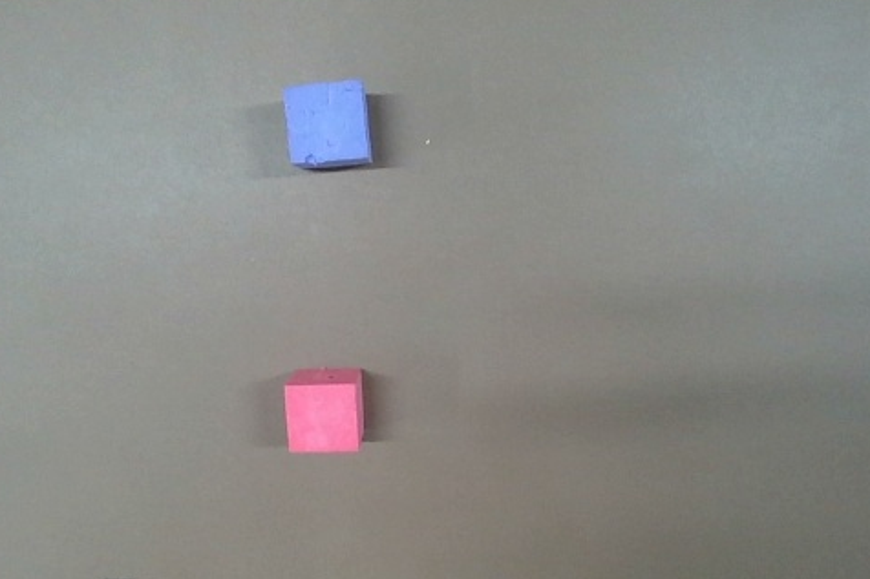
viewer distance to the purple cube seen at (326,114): 21.6 in.
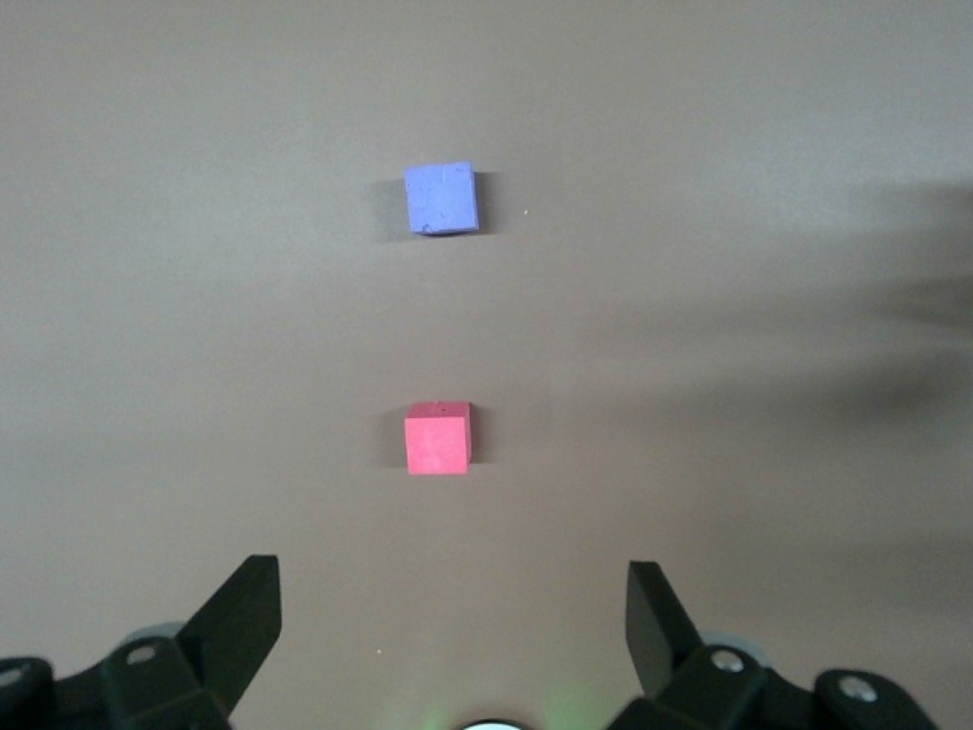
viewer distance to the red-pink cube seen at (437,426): 23.1 in.
